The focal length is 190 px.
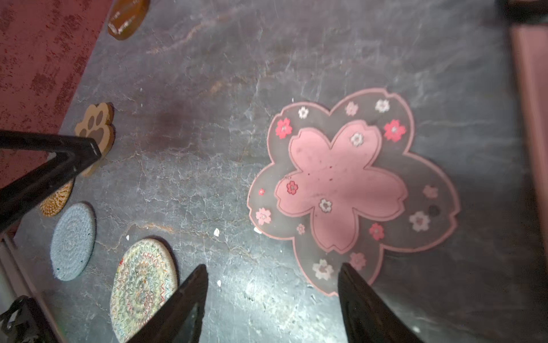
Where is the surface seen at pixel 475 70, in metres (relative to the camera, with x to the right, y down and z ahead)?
(0.146, -0.063, 0.137)

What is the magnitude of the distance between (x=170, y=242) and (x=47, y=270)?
276 millimetres

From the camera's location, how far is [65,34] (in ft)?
1.378

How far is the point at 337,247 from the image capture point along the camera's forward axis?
5.85 inches

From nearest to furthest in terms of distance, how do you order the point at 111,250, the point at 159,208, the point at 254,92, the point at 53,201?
1. the point at 254,92
2. the point at 159,208
3. the point at 111,250
4. the point at 53,201

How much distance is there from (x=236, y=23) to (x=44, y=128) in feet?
1.641

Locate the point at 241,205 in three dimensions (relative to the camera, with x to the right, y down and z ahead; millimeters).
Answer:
(-29, 36, 191)

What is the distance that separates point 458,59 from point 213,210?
9.42 inches

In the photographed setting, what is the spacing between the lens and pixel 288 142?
17.9cm

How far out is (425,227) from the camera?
0.130m

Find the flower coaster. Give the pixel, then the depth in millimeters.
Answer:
[341,190], 155 millimeters

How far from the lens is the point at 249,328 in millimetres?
164

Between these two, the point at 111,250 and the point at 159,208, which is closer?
the point at 159,208

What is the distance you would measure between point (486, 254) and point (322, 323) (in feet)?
0.371

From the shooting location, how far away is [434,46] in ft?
0.492

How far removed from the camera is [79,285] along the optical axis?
0.891 feet

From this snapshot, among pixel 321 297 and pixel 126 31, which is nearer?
pixel 321 297

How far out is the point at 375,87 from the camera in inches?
6.35
